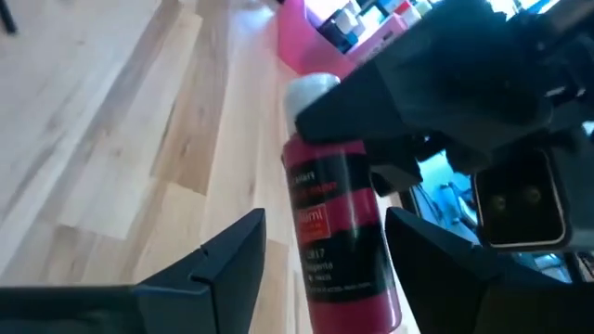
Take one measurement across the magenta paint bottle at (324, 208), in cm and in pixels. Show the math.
Actual span ~ 3.1 cm
Edge pixels: (293, 214), (375, 199)
Apparent span = sqrt((375 - 293)**2 + (214 - 199)**2) = 83 px
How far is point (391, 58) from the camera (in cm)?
11.1
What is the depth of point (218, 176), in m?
0.249
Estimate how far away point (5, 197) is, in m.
0.149
